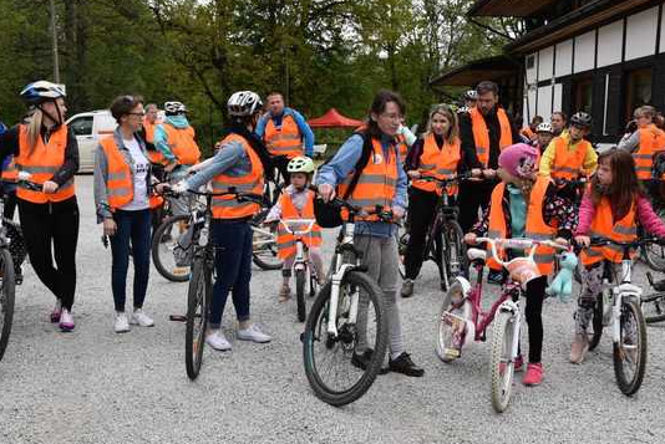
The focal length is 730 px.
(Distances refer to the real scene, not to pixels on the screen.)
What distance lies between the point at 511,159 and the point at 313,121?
34083 mm

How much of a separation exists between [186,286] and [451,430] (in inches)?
163

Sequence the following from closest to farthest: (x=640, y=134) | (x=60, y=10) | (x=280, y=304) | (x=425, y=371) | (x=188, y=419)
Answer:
(x=188, y=419) → (x=425, y=371) → (x=280, y=304) → (x=640, y=134) → (x=60, y=10)

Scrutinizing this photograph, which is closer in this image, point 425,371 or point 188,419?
point 188,419

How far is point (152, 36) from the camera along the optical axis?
34.1 m

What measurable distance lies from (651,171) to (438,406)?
5489mm

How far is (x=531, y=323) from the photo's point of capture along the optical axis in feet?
15.3

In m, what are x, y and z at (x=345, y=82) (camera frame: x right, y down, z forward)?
(0.74, -7.95, 41.70)

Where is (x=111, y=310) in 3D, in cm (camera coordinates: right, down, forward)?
(-197, 79, 648)

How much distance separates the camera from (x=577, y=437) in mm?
3833

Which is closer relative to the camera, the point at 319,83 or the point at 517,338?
the point at 517,338

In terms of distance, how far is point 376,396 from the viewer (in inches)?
174

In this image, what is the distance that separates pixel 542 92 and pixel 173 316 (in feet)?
54.3

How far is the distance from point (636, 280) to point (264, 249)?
4.02 metres

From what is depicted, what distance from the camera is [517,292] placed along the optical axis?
14.0 ft

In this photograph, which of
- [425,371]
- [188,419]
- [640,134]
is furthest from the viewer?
[640,134]

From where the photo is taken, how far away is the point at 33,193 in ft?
18.1

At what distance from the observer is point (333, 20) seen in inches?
1483

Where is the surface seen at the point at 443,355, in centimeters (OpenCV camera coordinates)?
(77, 92, 505)

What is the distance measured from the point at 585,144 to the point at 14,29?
37.3 metres

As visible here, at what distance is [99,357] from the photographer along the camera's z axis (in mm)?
5140

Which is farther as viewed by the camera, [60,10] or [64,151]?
[60,10]

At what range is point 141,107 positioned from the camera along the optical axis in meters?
5.84
